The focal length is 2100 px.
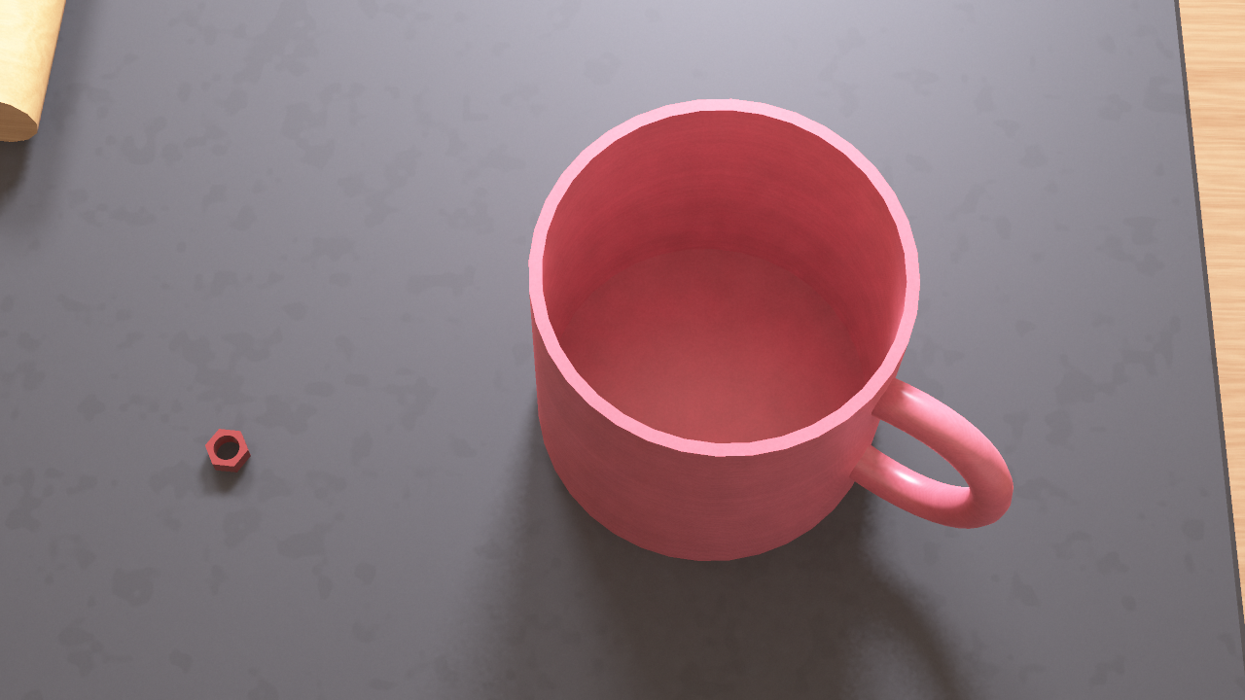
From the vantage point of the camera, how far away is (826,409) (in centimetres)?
54.2

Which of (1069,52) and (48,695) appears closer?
(48,695)

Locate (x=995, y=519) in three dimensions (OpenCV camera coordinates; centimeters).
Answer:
(8.7, 4.0, 49.1)

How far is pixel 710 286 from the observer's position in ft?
1.819

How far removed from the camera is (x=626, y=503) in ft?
1.654

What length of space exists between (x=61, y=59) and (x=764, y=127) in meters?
0.212

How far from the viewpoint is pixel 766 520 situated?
1.654ft

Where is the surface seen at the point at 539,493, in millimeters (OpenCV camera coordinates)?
(-21, 37, 536)

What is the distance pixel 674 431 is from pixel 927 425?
0.089 meters

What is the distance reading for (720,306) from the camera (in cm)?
55.2

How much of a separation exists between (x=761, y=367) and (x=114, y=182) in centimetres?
18.2

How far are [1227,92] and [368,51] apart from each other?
0.936 m

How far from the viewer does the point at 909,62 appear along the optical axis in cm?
58.5

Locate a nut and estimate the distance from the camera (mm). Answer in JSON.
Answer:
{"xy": [222, 439], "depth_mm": 538}

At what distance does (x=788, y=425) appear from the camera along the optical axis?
54.0 centimetres

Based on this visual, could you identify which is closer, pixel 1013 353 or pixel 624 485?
pixel 624 485

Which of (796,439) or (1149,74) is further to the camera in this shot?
(1149,74)

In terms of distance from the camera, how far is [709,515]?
49.5cm
